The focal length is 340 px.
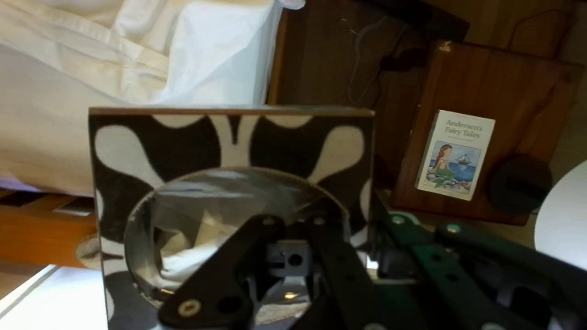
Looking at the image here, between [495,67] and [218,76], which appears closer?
[218,76]

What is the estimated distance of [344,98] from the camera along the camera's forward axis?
1302 mm

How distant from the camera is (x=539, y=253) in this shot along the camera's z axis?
0.350 feet

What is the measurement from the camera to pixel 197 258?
5.87 inches

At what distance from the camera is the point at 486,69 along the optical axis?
2.566ft

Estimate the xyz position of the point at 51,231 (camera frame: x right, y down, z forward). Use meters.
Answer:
(-0.312, 0.083, 0.432)

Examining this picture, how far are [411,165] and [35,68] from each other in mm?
764

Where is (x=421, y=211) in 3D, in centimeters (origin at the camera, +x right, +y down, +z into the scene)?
(32.5, 11.5, 87.0)

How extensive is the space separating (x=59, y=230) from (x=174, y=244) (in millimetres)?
377

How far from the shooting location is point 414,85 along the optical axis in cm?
128.8

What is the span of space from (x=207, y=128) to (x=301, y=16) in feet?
4.01

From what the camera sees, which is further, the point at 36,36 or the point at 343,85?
the point at 343,85

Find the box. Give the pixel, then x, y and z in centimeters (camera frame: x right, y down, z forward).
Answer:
[293,141], at (-0.1, -0.9, 12.5)

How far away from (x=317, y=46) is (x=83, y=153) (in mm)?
941

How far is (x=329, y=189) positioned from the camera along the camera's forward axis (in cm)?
13.2

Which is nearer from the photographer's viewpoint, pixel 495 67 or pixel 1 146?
pixel 1 146

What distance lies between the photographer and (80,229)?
16.88 inches

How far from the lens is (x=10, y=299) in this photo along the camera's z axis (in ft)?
1.50
